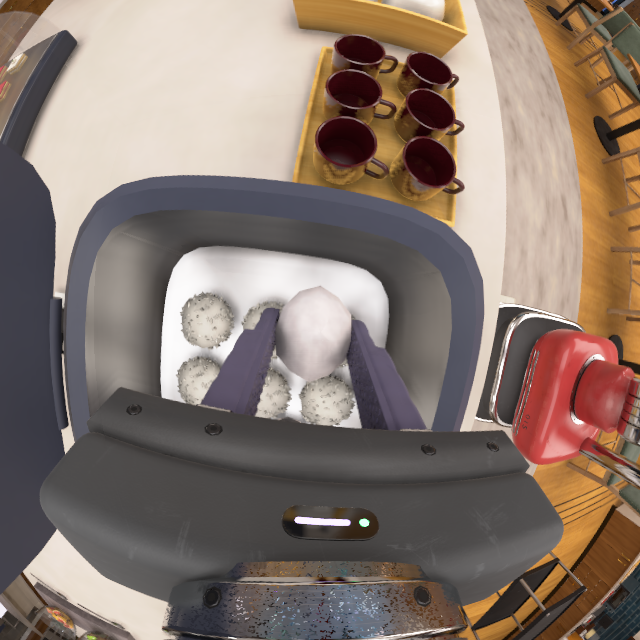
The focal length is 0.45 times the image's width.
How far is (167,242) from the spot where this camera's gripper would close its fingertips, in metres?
0.190

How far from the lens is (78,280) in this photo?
0.178 metres

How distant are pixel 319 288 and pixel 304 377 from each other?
0.190 feet

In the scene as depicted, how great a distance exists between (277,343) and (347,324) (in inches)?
1.79

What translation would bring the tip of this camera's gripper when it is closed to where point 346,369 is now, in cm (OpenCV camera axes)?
(4.0, 5.7, 16.1)

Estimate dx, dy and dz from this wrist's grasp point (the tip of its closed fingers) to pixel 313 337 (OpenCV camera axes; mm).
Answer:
(1, 3, -41)

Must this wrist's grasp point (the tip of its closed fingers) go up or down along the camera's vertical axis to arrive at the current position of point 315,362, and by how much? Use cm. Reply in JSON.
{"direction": "down", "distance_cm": 1.8}

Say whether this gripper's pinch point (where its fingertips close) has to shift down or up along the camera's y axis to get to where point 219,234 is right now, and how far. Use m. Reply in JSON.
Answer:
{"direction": "up", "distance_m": 0.093}

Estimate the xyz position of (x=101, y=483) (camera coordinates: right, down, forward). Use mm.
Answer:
(-45, 34, 40)

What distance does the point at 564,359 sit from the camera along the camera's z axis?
45.6 cm

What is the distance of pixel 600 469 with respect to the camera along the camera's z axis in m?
1.560

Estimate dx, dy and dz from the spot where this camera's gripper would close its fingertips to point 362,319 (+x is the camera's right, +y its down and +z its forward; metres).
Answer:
(0.059, -0.007, 0.156)

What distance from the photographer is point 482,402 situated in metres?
0.670

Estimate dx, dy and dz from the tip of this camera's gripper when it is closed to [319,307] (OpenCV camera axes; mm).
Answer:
(5, -14, -35)

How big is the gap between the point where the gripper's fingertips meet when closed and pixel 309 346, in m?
0.042

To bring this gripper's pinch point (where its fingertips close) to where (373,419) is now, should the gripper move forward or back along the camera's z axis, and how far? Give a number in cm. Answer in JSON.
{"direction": "back", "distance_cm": 9.5}

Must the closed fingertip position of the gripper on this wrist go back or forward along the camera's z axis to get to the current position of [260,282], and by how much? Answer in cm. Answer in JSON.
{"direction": "forward", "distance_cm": 14.3}

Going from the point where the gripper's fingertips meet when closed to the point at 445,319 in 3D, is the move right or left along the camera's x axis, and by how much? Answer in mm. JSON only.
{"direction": "right", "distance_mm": 106}

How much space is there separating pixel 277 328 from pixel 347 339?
0.044 meters

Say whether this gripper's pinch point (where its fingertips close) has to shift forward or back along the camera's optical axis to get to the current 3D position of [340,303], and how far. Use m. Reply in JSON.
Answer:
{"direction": "back", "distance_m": 0.021}
